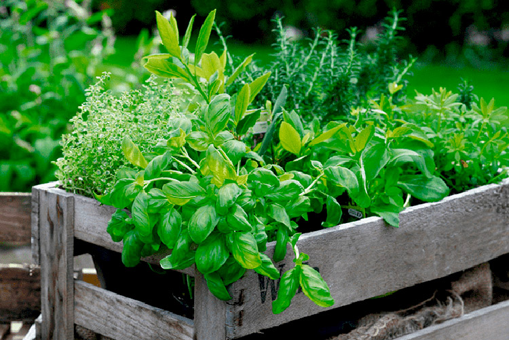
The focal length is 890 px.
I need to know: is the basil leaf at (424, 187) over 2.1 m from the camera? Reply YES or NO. NO
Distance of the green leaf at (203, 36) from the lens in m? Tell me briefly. About 1.16 m from the camera.
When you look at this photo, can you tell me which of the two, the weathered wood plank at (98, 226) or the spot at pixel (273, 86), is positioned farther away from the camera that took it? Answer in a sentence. I'd go with the spot at pixel (273, 86).
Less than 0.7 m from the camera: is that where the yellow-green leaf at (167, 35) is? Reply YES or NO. NO
